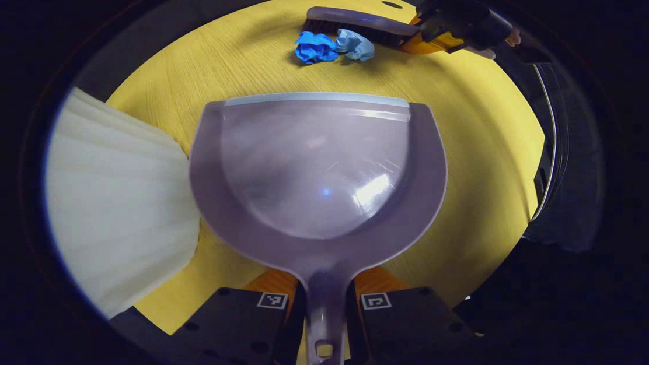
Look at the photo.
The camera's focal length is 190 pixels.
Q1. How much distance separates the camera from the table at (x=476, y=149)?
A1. 21.3 cm.

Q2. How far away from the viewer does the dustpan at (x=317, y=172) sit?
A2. 16.2 cm.

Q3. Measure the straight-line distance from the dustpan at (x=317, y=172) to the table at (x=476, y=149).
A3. 24.9 cm.

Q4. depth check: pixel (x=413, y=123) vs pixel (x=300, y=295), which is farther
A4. Pixel (x=413, y=123).

